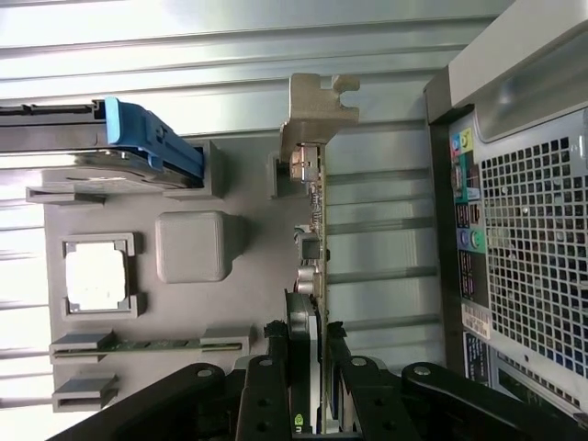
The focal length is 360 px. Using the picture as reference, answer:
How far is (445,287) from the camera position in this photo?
0.906ft

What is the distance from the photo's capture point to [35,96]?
28.8 cm

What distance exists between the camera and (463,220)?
0.26 metres

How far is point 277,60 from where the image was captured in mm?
289

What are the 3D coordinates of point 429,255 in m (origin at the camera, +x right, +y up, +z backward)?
(0.110, -0.025, -0.291)

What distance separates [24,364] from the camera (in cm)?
29.1

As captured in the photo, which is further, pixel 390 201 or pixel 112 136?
pixel 390 201

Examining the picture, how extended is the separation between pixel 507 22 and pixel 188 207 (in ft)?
0.76

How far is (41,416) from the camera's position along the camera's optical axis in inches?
11.52

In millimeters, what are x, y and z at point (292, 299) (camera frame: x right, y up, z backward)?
(0, -32, -154)

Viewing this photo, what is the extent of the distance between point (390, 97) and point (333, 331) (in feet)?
0.70

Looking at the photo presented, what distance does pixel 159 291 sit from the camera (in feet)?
0.93

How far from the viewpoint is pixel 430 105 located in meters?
0.27

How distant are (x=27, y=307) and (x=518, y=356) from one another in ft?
1.17

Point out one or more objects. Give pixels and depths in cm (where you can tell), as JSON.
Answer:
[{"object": "card", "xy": [314, 231]}, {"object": "blue clip", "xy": [152, 143], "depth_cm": 14.9}]

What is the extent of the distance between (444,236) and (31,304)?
1.088ft

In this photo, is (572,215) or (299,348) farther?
(572,215)

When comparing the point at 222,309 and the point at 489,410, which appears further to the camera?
the point at 222,309
